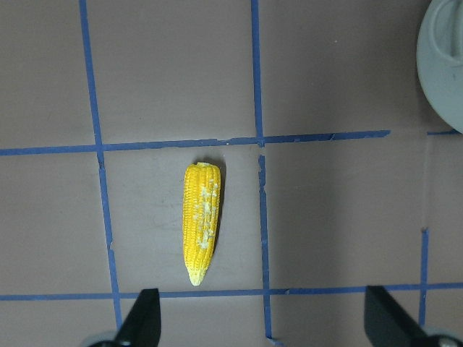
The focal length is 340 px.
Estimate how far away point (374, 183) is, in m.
0.48
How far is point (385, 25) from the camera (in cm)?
44.7
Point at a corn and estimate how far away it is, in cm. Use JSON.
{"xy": [201, 189], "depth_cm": 45.1}
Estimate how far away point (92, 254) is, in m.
0.52
